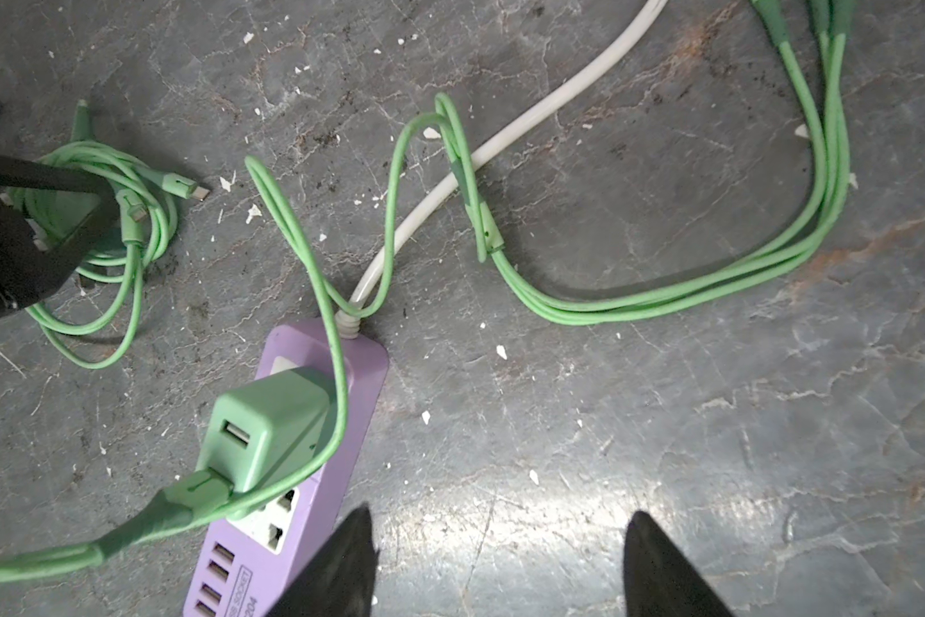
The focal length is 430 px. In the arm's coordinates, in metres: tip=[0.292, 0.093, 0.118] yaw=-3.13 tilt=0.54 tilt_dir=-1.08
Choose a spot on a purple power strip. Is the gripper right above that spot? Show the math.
Purple power strip: pixel (231, 604)
Where the gripper would land: (560, 400)
Offset right in the image ≈ -0.157 m
Offset up in the image ≈ -0.096 m
Image right, in the arm's axes = (cos(yaw), sin(yaw)) = (cos(-3.13), sin(-3.13)) = (-1.000, -0.012)
Image up, in the arm's axes = (-sin(yaw), cos(yaw)) = (0.012, -1.000)
Move = offset right * image right + offset up * image up = -0.157 * (-1.000, -0.012) + (-0.096) * (0.012, -1.000) = (0.156, 0.098) m
New position = tip + move = (0.292, 0.093) + (0.156, 0.098) = (0.448, 0.191) m
Distance to move = sqrt(0.156^2 + 0.098^2) = 0.184 m
Lined up (within 0.02 m)? 0.184 >= 0.02, so no
